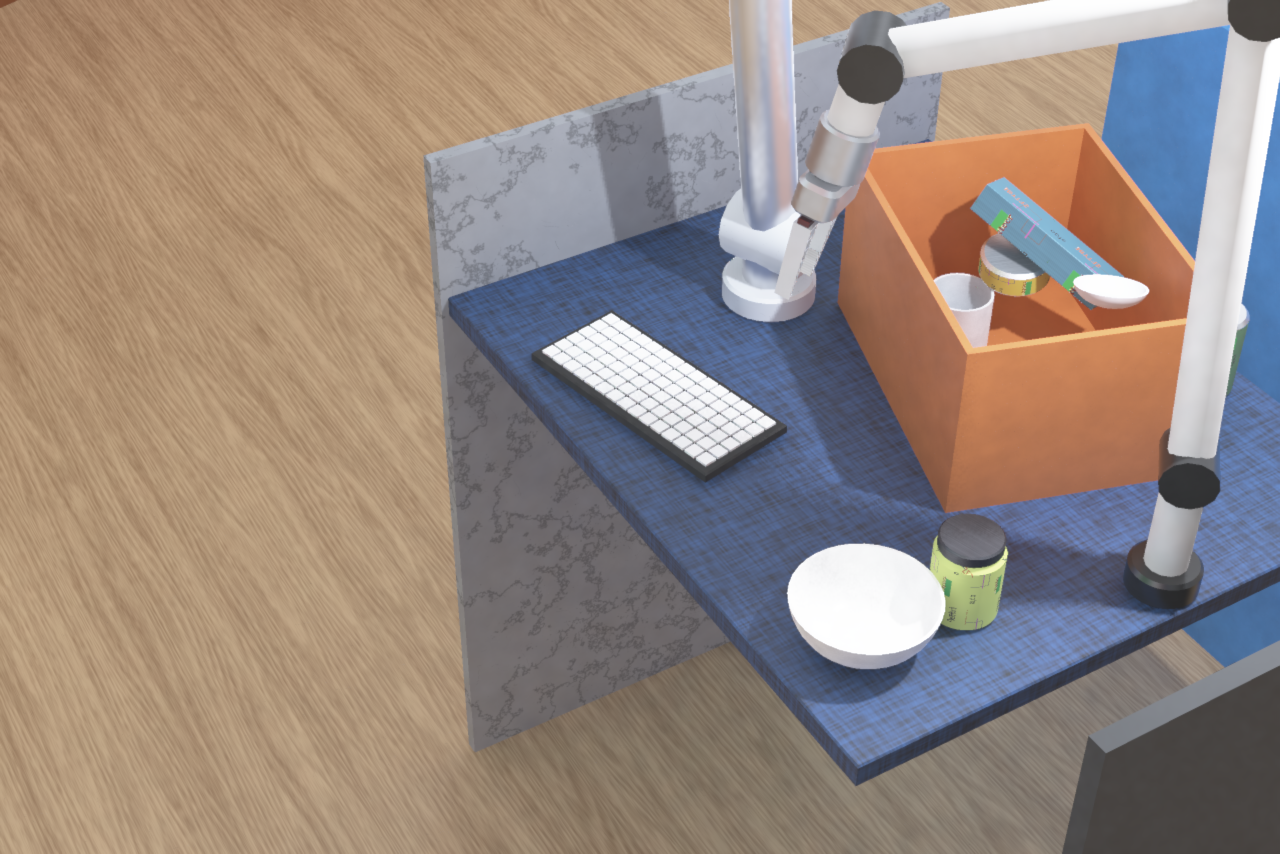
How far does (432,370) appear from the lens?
372.9 cm

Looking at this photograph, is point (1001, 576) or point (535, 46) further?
point (535, 46)

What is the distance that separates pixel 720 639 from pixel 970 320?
1.017 meters

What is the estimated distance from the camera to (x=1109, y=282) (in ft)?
7.331

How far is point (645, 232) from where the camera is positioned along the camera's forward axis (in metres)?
2.573

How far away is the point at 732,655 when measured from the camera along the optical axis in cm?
316.3

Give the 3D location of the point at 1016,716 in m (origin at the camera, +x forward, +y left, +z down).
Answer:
(3.065, -0.588, 0.452)

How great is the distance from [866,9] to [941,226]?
2.567 m

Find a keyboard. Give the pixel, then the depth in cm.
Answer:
(659, 395), 228.5 cm

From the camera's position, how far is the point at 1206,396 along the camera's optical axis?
1.879m

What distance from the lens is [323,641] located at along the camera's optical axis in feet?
10.443

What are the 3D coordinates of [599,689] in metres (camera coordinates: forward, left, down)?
(3.077, 0.063, 0.411)

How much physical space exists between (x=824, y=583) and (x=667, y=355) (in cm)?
42.8

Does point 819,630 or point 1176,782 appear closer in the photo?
point 1176,782

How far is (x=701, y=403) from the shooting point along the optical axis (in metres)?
2.274

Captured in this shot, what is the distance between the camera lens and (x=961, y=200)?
2.385 m

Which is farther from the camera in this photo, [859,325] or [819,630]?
[859,325]

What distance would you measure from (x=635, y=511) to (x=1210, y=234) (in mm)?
699
